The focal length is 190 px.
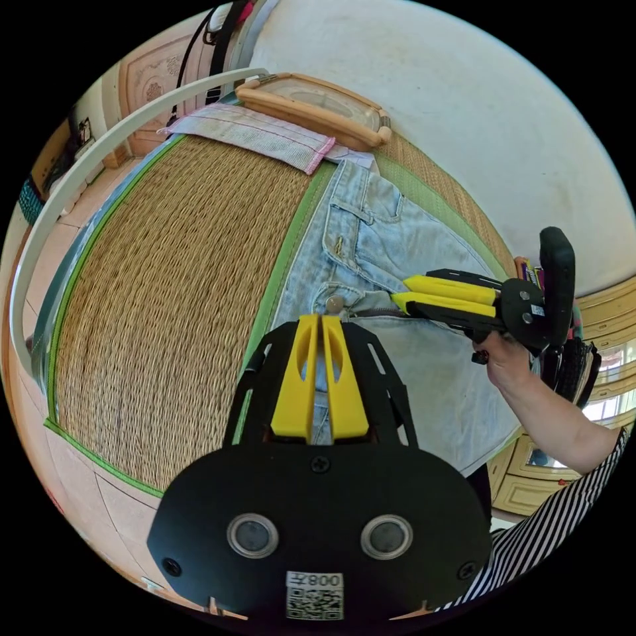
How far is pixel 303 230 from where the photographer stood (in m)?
0.21

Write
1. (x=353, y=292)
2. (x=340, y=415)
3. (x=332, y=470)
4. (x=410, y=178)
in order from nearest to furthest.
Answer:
(x=332, y=470) < (x=340, y=415) < (x=353, y=292) < (x=410, y=178)

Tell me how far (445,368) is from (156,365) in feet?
1.17

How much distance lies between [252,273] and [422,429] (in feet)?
0.95

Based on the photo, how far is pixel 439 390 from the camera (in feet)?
0.76

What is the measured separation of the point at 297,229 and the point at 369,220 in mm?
105

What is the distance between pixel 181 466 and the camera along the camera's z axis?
11.6 centimetres

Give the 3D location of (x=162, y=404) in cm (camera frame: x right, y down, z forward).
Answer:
(-14.7, 7.4, 12.4)

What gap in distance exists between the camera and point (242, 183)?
189mm

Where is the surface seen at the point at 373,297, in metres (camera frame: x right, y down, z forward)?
(0.060, -0.031, 0.217)

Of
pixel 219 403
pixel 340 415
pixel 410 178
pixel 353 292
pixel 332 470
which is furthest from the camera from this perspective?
pixel 410 178

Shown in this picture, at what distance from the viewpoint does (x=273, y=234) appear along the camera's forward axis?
195 millimetres

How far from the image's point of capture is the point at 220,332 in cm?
15.8

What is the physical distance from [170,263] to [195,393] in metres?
0.13

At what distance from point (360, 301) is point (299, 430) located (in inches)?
6.62

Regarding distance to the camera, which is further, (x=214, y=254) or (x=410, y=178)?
(x=410, y=178)

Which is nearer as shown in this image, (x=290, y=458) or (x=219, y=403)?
(x=290, y=458)

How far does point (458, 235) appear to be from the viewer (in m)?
0.34

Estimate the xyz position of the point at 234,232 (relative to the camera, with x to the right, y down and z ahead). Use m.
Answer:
(-0.096, -0.099, 0.178)

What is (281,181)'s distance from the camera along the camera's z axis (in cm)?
21.0

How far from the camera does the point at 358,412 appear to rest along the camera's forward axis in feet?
0.22

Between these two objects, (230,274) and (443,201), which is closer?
(230,274)

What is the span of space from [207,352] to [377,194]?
317 millimetres
